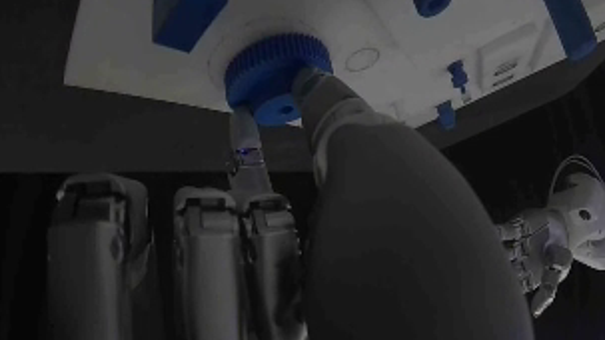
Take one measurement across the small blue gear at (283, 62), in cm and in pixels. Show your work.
True size ≈ 4.5 cm
Edge pixels: (249, 109), (305, 34)
Size in the image = √((305 − 249)² + (109 − 34)²) = 94 px
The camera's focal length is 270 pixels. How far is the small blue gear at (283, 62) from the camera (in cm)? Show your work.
Distance = focal length × true size / size in the image = 270 × 4.5 / 94 = 12.9 cm
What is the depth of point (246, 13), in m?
0.102
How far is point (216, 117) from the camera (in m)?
0.190
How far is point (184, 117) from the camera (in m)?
0.175
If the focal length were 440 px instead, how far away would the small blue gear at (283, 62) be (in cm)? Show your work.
Distance = focal length × true size / size in the image = 440 × 4.5 / 94 = 21.1 cm
